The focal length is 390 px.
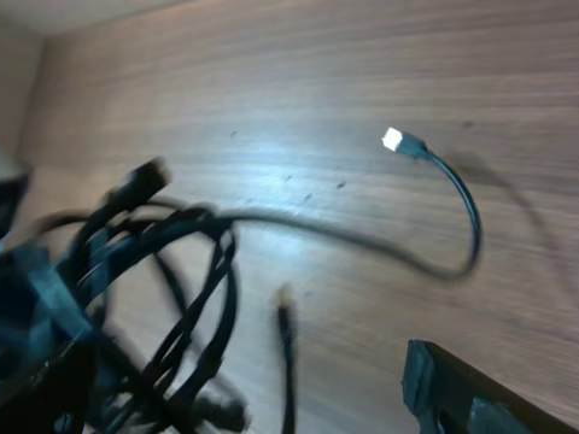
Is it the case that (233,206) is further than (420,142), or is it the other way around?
(233,206)

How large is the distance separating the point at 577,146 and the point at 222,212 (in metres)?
0.332

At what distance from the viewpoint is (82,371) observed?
8.1cm

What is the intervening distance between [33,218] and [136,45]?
1.250 ft

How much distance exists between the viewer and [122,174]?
57.5cm

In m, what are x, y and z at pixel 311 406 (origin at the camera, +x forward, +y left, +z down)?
(0.367, -0.020, 0.177)

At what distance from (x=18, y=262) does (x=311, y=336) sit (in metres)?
0.261

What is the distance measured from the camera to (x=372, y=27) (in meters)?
0.398

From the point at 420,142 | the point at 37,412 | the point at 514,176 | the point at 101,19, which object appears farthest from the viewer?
the point at 101,19

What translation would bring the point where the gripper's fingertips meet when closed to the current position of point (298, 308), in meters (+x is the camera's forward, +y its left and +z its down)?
(0.296, -0.017, 0.056)

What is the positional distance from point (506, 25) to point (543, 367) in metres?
0.266

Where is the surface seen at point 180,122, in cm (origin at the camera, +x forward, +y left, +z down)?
(52.4, 15.0, -13.0)

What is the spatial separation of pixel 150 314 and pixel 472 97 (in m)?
0.433

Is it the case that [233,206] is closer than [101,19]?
Yes

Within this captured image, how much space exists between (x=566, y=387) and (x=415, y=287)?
0.115 metres

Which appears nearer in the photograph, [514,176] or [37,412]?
[37,412]

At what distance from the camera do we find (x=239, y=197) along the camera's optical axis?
45.0 centimetres

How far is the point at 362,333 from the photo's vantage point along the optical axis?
1.163 feet

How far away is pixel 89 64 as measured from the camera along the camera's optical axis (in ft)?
2.217

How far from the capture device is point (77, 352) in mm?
80

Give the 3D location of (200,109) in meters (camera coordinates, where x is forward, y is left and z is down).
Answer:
(0.506, 0.117, -0.142)

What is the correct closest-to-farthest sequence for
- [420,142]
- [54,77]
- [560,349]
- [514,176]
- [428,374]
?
[428,374]
[560,349]
[514,176]
[420,142]
[54,77]

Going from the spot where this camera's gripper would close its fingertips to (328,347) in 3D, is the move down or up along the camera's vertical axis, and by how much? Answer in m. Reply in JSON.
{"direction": "down", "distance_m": 0.087}

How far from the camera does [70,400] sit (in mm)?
76

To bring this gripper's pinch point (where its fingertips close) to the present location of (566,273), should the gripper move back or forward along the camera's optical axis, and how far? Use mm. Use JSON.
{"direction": "forward", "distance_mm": 195}

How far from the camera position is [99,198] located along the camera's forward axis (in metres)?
0.595

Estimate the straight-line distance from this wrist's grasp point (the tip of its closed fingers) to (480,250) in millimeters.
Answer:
274
